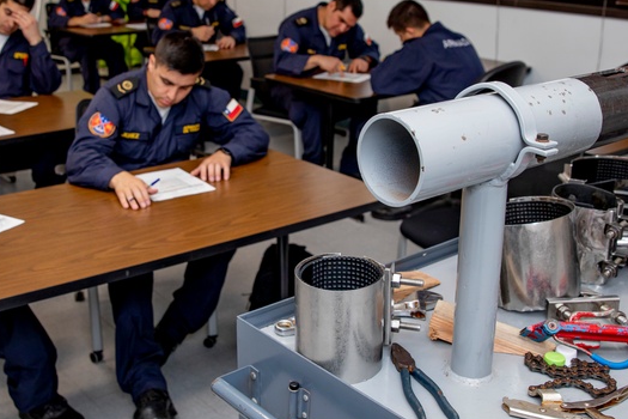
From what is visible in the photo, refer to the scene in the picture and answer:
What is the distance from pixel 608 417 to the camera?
3.71 ft

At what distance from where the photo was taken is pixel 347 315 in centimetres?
119

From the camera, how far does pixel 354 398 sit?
3.83 ft

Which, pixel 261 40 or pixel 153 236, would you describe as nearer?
pixel 153 236

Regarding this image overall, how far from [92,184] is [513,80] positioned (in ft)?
7.75

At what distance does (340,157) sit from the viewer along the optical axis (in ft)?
17.2

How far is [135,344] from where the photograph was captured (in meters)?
2.49

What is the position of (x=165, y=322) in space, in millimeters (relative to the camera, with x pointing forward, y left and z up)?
(2772, 509, -385)

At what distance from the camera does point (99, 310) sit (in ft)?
9.73

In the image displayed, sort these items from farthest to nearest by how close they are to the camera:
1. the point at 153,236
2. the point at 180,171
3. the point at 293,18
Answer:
the point at 293,18
the point at 180,171
the point at 153,236

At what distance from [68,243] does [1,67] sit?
7.54 ft

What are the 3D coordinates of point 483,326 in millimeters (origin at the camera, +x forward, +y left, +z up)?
(1190, -243, -167)

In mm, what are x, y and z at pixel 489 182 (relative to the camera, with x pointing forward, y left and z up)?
(1109, -237, 37)

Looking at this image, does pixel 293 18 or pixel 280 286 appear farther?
pixel 293 18

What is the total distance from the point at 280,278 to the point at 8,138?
1.20m

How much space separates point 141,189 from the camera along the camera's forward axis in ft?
7.69

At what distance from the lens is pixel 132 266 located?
1.95 metres

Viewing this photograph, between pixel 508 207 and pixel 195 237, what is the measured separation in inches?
37.2

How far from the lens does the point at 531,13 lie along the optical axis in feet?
15.4

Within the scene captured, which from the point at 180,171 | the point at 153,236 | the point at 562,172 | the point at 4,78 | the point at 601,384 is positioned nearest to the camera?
the point at 601,384

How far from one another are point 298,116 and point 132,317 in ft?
7.73

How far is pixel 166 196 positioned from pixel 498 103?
4.98 feet

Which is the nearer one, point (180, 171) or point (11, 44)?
point (180, 171)
